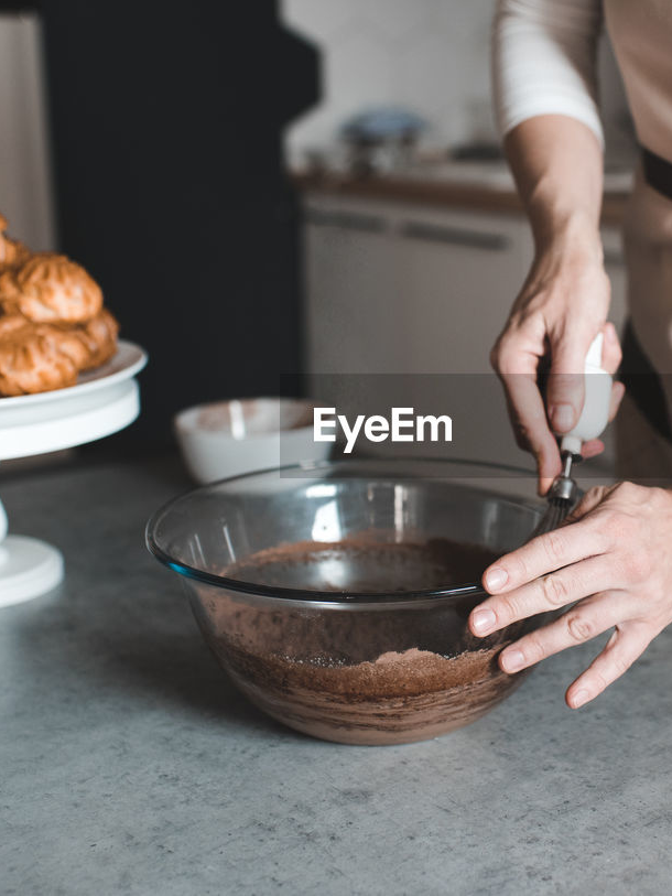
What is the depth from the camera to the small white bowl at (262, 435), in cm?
105.3
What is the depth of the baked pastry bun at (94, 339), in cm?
96.6
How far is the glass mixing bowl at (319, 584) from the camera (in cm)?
70.7
